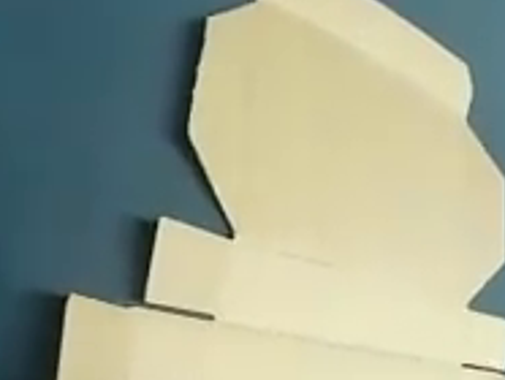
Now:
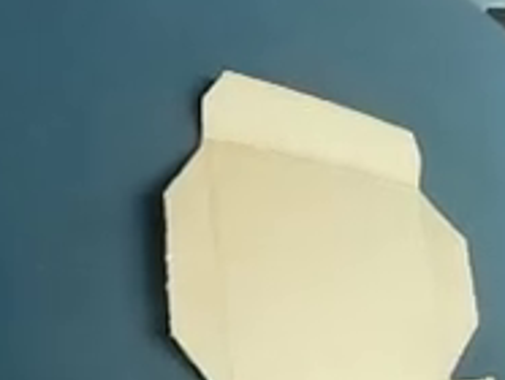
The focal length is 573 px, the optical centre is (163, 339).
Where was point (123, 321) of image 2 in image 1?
[146, 117]
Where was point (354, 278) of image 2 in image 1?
[380, 167]
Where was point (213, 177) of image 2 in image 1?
[260, 32]
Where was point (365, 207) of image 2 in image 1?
[403, 113]
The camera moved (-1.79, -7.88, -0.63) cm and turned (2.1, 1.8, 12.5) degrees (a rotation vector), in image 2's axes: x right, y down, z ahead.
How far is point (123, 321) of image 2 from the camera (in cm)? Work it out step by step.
Same point in image 1: (146, 117)
Lens distortion: too large to triangulate
Depth ~ 24.9 cm
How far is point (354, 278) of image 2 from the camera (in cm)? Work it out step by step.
Same point in image 1: (380, 167)
Lens distortion: too large to triangulate
Depth ~ 32.6 cm
